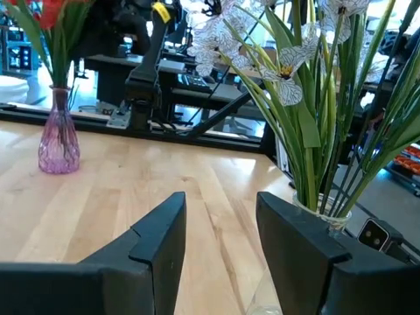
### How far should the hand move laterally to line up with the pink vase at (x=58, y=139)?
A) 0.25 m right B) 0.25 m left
B) 0.25 m left

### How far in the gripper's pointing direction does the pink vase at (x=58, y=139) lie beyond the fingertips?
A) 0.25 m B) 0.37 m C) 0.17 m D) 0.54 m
B) 0.37 m

